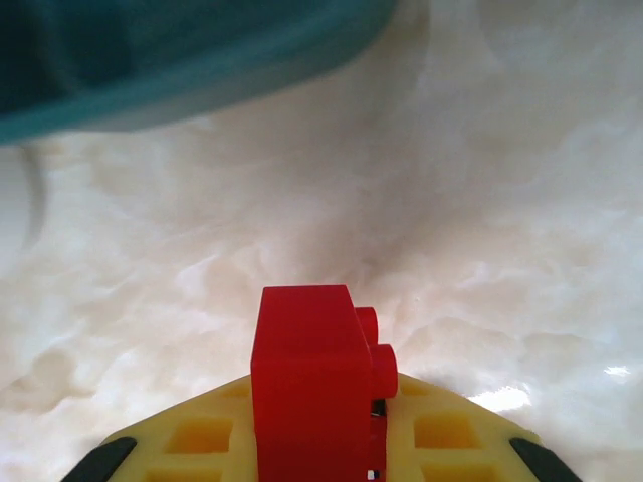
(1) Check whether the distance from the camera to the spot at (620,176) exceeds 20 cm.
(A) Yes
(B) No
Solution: B
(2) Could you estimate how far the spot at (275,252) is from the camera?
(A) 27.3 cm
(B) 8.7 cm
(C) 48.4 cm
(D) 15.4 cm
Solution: D
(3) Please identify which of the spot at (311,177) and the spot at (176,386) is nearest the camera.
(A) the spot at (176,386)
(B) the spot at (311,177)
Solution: B
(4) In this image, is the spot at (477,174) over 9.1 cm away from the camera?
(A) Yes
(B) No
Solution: A
